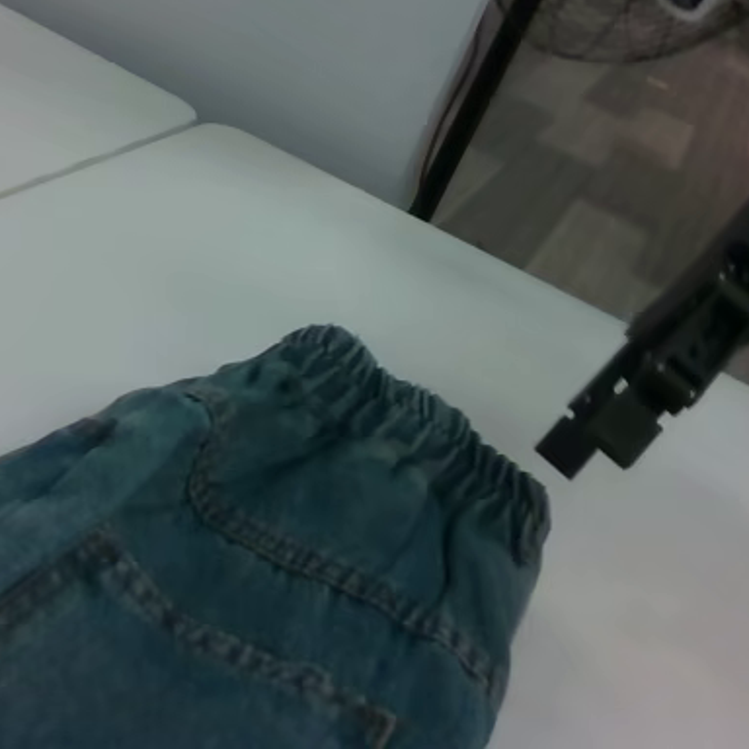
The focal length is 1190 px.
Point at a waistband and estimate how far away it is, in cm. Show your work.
Location: (394, 416)
Edges: (291, 336), (548, 529)
Size in the image = sqrt((548 - 291)^2 + (529 - 336)^2) = 321 px
True size ≈ 13.2 cm
Depth = focal length * true size / size in the image = 1190 * 13.2 / 321 = 48.9 cm
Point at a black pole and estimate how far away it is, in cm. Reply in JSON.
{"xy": [500, 59], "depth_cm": 174.7}
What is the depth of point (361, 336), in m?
0.625
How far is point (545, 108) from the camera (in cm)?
381.6
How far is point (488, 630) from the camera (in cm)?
42.3
